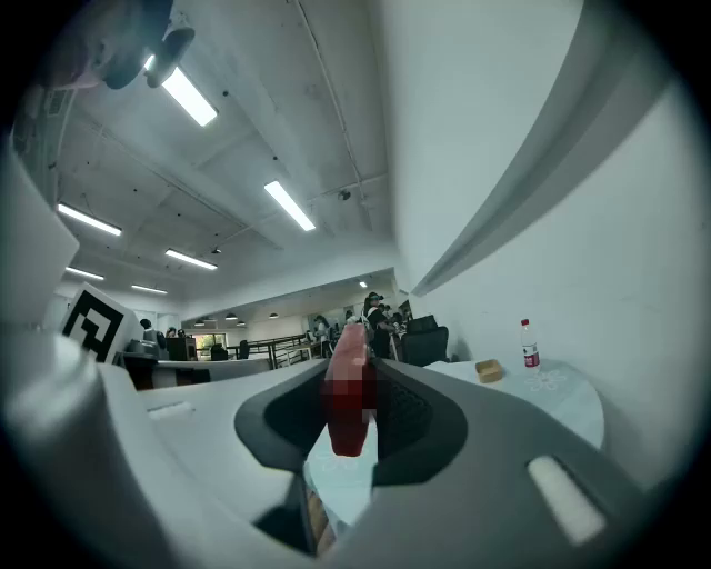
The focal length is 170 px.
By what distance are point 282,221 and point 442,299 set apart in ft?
10.916

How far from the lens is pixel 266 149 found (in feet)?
5.848

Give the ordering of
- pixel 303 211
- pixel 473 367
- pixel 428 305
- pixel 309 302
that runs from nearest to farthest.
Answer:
pixel 473 367
pixel 303 211
pixel 428 305
pixel 309 302

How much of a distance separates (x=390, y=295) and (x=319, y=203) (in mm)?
4021

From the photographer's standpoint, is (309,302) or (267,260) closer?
(267,260)

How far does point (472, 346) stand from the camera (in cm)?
129.8

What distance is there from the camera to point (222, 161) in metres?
1.705

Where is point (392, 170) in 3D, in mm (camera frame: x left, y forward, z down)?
(-479, 1939, -1447)

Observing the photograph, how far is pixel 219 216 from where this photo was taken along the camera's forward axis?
2761mm

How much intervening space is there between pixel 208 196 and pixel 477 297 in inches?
154.88

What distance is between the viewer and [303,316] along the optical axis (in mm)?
5283

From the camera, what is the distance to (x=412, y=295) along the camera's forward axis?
3478 millimetres

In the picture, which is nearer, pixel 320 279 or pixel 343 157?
pixel 343 157

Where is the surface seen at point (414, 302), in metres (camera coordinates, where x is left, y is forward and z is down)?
(-1.256, 3.452, 0.462)

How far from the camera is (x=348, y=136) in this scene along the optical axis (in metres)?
1.626

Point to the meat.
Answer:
(347,399)

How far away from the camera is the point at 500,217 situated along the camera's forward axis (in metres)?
0.667

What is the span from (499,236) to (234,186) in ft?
11.081
